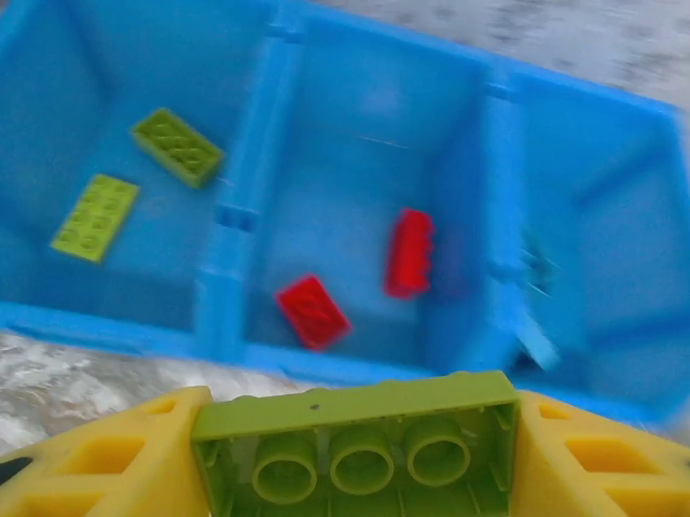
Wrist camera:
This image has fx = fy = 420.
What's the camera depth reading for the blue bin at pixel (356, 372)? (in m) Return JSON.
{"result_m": 0.258}

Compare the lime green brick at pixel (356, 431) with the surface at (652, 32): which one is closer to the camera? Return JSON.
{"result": "lime green brick at pixel (356, 431)"}

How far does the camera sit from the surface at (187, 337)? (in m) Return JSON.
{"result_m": 0.243}

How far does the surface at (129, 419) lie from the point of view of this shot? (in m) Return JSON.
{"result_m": 0.076}

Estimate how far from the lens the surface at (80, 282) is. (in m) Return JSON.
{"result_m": 0.294}

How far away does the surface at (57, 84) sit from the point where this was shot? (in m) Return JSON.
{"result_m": 0.275}

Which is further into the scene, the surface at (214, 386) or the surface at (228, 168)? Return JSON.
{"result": "surface at (214, 386)"}

